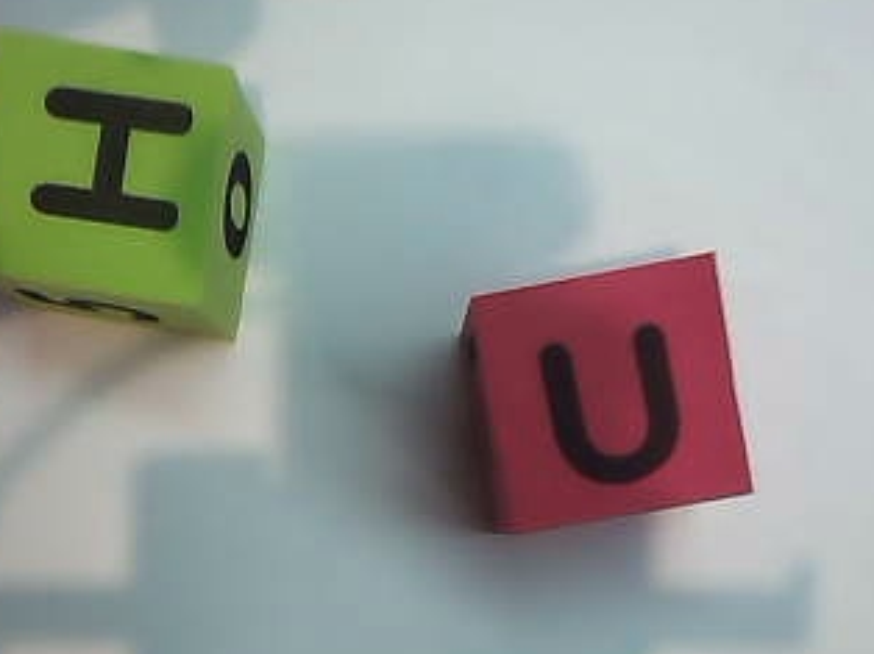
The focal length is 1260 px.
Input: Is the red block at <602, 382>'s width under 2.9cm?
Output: no
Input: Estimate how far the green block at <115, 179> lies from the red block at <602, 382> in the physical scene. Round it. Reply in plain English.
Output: The distance of the red block at <602, 382> from the green block at <115, 179> is about 11cm.
